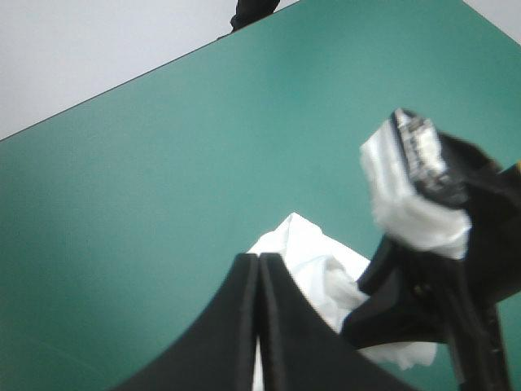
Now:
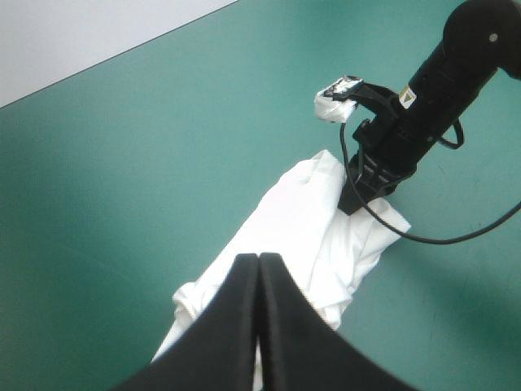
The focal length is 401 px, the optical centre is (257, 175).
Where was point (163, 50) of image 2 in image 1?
[130, 97]
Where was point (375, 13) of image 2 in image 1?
[352, 57]
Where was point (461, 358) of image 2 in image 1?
out of view
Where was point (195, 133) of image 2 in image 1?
[168, 191]
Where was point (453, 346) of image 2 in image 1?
out of view
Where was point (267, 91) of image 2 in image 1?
[244, 142]
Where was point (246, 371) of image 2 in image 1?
on the gripper
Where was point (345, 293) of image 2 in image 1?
hidden
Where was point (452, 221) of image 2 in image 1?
hidden
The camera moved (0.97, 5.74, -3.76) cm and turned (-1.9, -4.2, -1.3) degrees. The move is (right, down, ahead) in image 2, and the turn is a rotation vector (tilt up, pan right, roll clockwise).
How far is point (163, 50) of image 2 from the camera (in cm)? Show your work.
Same point in image 1: (130, 97)
Lens distortion: small
With the camera's turn undone = (130, 97) rotated by (1.9, 4.2, 1.3) degrees = (163, 82)
Disparity in y = 82 - 50 = 32 px
Pixels from centre = 82 - 175 = -93 px
Depth = (focal length * move down - pixels from centre * move ahead) / disparity = (401 * 5.74 - (-93) * (-3.76)) / 32 = (2301.74 - 349.68) / 32 = 1952.06 / 32 = 61.0 cm
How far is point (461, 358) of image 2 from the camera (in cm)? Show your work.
Same point in image 1: out of view, so can't triangulate
Estimated depth ≈ 41.8 cm
